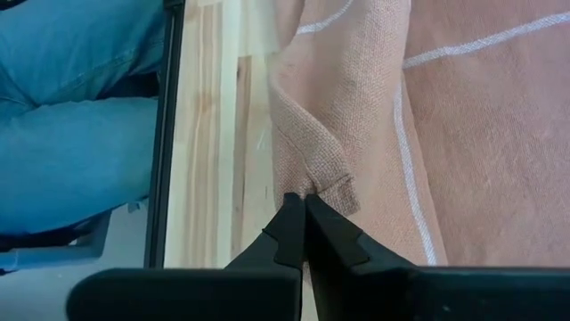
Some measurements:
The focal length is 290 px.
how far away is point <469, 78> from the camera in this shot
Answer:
0.199 metres
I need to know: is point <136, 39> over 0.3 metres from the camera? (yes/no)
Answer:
Yes
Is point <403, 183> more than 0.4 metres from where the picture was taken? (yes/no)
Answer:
No
